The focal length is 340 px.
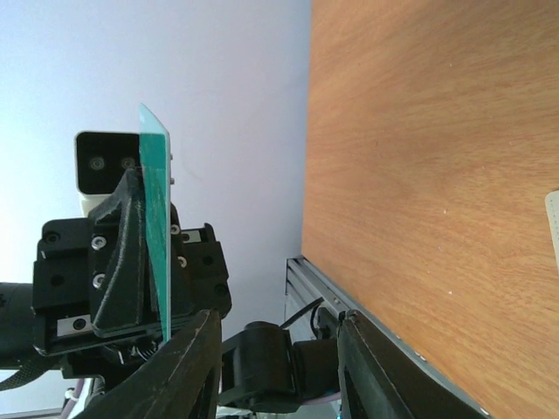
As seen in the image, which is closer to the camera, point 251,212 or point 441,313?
point 441,313

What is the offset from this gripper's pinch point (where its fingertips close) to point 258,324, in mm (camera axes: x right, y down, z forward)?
(-21, 99, 292)

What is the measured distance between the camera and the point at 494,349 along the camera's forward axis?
0.217 m

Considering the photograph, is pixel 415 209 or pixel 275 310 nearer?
pixel 415 209

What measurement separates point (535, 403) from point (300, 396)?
0.734ft

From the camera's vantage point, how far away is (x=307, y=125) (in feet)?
1.964

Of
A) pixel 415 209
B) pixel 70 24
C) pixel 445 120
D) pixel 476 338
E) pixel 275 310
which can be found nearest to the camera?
pixel 476 338

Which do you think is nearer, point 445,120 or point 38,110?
point 445,120

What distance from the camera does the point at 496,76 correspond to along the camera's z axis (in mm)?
216

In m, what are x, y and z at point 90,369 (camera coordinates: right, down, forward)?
(-0.136, 0.119, 0.248)

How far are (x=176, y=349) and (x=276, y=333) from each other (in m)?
0.330

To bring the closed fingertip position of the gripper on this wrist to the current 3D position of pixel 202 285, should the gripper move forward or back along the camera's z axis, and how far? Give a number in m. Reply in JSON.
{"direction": "forward", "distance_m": 0.105}

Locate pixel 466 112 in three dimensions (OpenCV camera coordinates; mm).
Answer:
(134, -67, 240)

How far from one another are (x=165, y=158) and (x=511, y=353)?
0.227 m

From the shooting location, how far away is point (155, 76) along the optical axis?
60.6 centimetres

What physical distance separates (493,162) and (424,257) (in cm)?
9.8

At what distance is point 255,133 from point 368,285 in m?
0.385

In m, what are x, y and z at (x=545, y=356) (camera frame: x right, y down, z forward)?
(0.146, 0.081, 0.185)

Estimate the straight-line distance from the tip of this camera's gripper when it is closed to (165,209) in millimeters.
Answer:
50

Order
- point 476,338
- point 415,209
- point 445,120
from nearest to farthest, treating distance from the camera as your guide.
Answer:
1. point 476,338
2. point 445,120
3. point 415,209

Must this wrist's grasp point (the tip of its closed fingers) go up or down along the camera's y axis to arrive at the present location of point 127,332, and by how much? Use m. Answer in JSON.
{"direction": "down", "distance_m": 0.027}

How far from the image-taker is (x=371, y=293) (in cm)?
37.3

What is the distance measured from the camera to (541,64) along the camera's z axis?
0.187m

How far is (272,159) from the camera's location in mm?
671

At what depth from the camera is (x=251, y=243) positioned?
2.252 feet

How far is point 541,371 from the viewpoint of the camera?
0.612 ft

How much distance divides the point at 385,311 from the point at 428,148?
166mm
